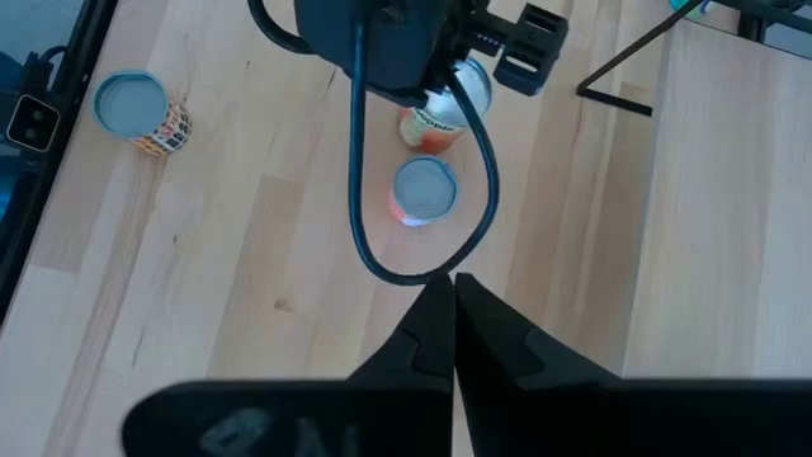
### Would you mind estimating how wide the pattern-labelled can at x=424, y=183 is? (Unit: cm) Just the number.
6.5

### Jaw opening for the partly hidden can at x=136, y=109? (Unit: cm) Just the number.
5.6

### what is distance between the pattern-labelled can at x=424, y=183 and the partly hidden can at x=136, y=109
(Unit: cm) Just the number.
27.2

